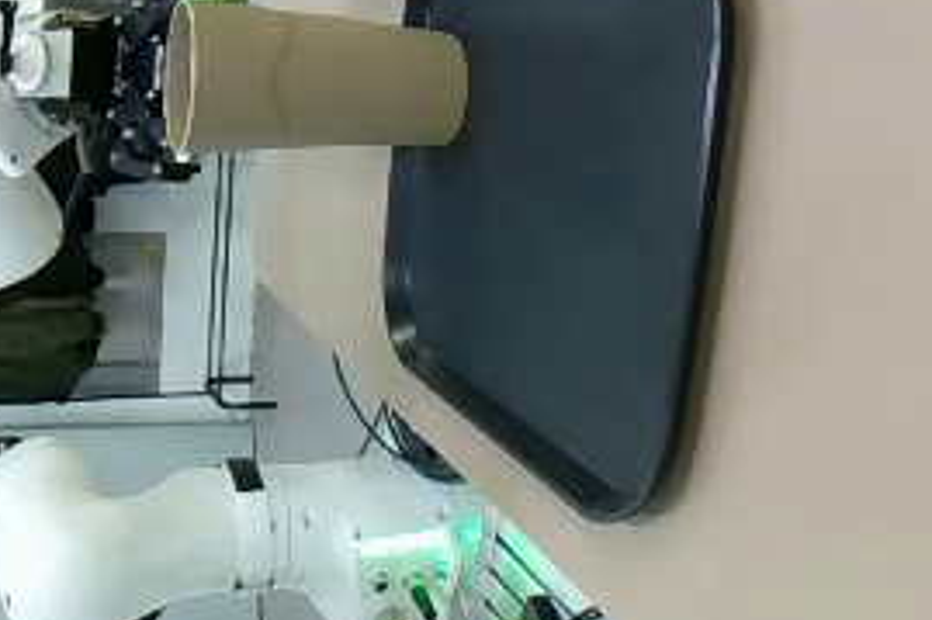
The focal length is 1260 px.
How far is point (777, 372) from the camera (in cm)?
42.8
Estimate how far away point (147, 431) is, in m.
4.57
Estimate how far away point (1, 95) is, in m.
0.81
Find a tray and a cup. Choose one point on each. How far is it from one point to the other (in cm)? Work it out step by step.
Tray: pixel (549, 240), depth: about 59.2 cm
Cup: pixel (261, 77), depth: about 62.9 cm
Difference across the image: about 16.7 cm
Depth difference = 62.9 - 59.2 = 3.7 cm
Distance = sqrt(difference across the image^2 + depth difference^2) = sqrt(16.7^2 + 3.7^2) = 17.1 cm
